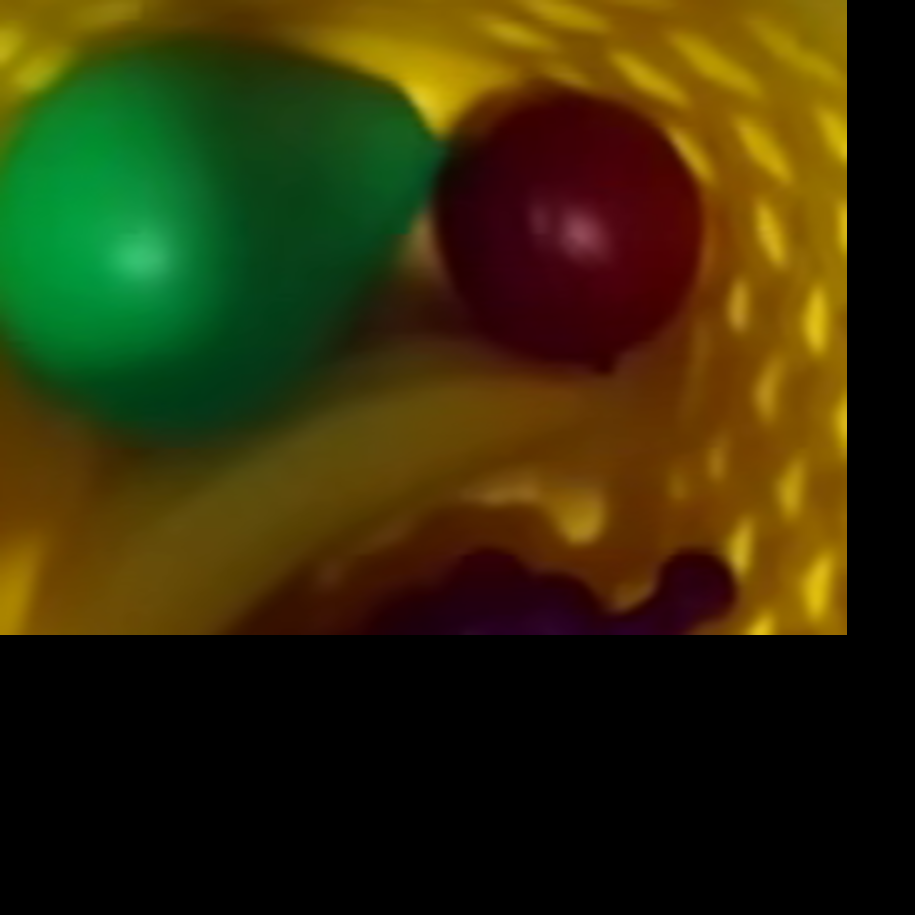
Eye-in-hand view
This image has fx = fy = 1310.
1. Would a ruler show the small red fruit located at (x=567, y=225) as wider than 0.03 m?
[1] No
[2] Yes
[2] Yes
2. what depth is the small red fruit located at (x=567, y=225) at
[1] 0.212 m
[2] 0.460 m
[1] 0.212 m
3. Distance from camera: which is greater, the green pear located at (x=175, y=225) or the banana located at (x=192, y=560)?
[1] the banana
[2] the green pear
[1] the banana
